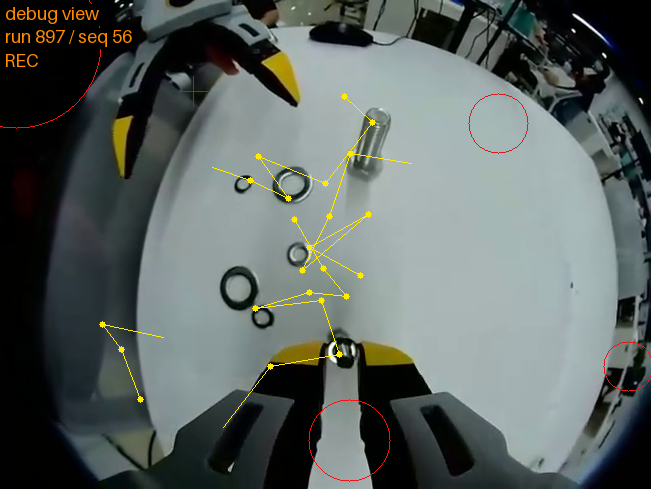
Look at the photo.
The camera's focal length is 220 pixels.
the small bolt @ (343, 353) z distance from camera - 4.7 in
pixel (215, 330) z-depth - 6.0 in
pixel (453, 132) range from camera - 8.1 in
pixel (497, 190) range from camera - 7.6 in
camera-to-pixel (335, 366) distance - 6.0 in
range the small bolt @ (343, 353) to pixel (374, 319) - 2.0 in
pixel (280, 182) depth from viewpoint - 7.1 in
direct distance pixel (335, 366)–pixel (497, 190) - 9.9 in
